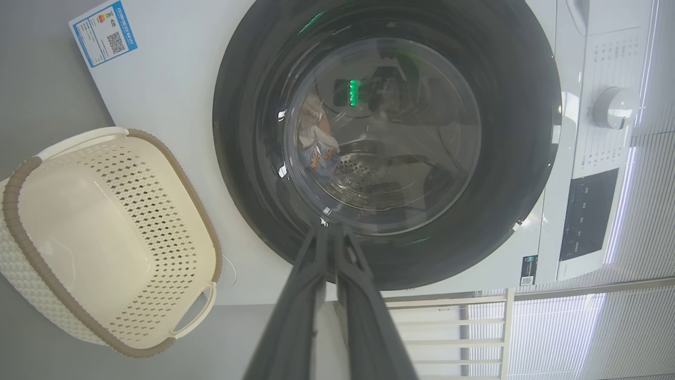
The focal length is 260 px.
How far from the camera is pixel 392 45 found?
371mm

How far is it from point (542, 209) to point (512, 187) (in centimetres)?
11.4

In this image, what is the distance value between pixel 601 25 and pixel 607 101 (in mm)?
112

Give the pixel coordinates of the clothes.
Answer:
(317, 143)

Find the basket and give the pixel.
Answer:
(20,226)

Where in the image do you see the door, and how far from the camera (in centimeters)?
(501, 159), 38.0 centimeters

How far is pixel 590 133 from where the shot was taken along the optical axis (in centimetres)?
40.6

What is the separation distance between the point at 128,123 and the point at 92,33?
0.522 feet

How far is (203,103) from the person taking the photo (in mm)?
433

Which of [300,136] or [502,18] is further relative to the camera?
[300,136]

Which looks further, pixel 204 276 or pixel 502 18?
pixel 204 276

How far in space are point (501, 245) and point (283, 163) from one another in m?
0.39

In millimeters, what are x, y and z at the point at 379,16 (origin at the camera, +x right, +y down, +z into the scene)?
(58, -259, 353)

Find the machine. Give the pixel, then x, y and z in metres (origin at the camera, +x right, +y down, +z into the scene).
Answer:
(174, 105), at (-0.284, -0.169, 0.443)

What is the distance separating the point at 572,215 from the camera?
455mm

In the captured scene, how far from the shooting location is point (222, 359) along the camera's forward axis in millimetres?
715

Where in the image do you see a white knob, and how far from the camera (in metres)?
(612,108), 0.383 metres

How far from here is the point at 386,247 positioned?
18.85 inches

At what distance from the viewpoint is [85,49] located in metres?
0.42

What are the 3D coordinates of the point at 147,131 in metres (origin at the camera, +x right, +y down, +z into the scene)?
(-0.348, -0.131, 0.464)

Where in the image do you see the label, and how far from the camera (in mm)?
(103, 32), 419 mm

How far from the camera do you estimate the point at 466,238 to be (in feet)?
1.39
